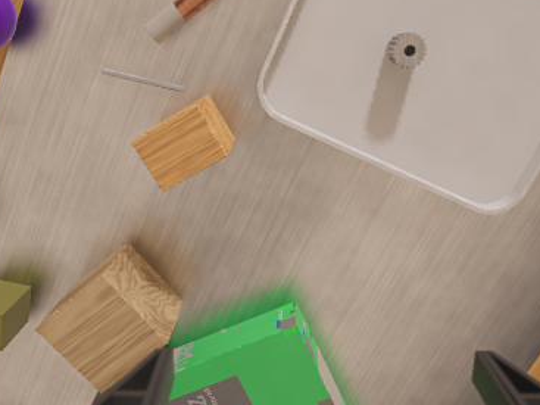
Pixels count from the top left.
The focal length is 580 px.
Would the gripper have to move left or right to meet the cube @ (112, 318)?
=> left
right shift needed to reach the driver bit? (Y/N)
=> N
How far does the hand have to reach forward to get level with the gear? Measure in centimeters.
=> 24.5
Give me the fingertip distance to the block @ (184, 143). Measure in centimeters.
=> 22.3
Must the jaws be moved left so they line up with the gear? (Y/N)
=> N
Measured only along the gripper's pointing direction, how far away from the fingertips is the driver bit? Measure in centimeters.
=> 26.6
